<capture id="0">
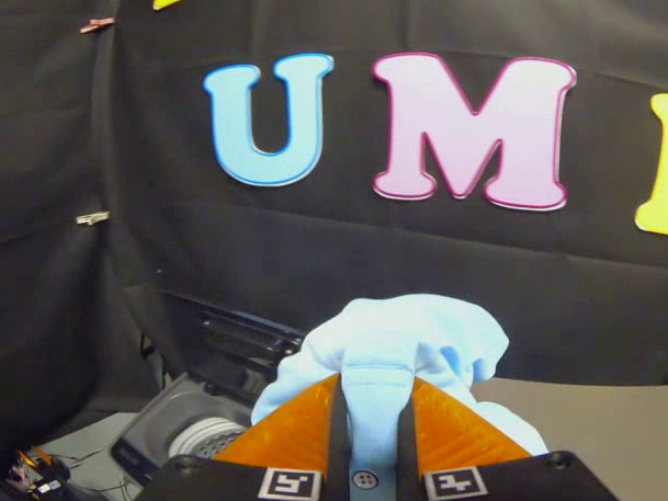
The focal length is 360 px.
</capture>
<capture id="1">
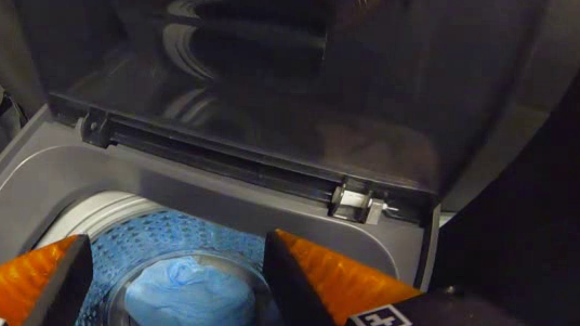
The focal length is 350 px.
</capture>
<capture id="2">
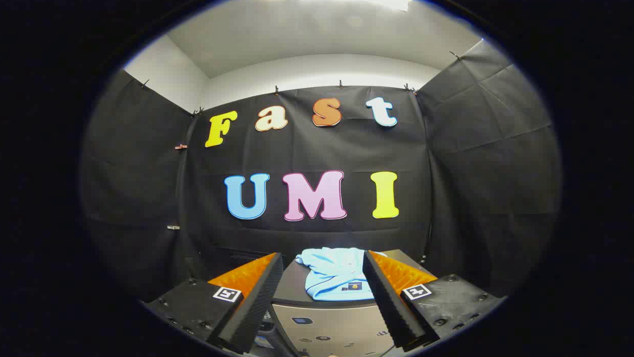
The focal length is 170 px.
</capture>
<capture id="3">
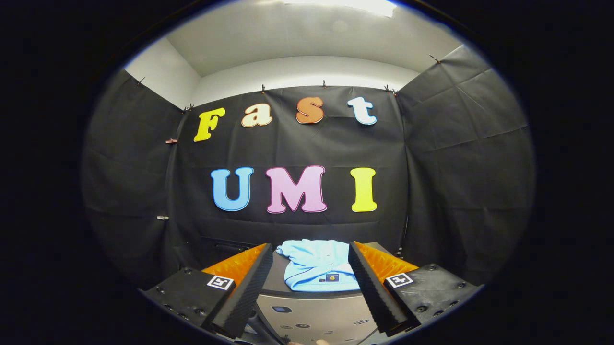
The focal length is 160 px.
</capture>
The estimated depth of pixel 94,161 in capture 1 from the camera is 11.9 inches.
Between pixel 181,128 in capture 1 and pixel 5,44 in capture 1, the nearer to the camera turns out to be pixel 181,128 in capture 1.
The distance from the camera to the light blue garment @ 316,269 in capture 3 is 13.8 inches.
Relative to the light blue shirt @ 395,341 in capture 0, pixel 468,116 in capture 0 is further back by 16.1 inches.
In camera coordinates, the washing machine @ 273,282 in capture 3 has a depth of 11.7 inches.
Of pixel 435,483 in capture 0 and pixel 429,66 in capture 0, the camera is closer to pixel 435,483 in capture 0.
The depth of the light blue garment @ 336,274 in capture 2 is 14.7 inches.
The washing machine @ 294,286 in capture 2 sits 13.2 inches from the camera.
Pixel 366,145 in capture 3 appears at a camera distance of 37.7 inches.
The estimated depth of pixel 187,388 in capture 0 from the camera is 23.8 inches.
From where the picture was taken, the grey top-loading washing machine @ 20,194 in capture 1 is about 10.0 inches away.
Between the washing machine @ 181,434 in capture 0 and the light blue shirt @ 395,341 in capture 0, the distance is 26.1 inches.
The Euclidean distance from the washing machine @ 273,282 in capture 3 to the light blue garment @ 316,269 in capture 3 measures 4.7 inches.
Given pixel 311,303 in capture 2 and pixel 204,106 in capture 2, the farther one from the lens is pixel 204,106 in capture 2.
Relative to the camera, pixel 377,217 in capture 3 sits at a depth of 34.4 inches.
